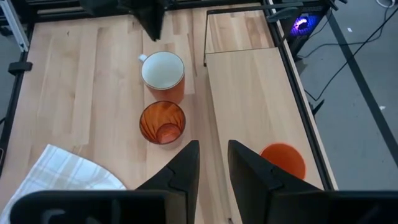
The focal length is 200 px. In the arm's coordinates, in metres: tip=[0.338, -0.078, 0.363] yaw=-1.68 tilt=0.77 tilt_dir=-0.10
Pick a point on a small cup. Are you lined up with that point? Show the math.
Small cup: pixel (283, 160)
Going straight down, the gripper lands at: (204, 188)
Gap right in the image: about 0.146 m
Gap up in the image: about 0.044 m
Image right, in the arm's axes = (cos(yaw), sin(yaw)) = (cos(-1.68), sin(-1.68)) = (-0.109, -0.994)
Image up, in the arm's axes = (-sin(yaw), cos(yaw)) = (0.994, -0.109)
Move = gap right * image right + gap up * image up = 0.146 * (-0.109, -0.994) + 0.044 * (0.994, -0.109) = (0.028, -0.150) m
New position = tip + move = (0.338, -0.078) + (0.028, -0.150) = (0.366, -0.228) m
Distance to move = sqrt(0.028^2 + (-0.150)^2) = 0.153 m
Lined up (within 0.02 m)? 0.153 >= 0.02, so no
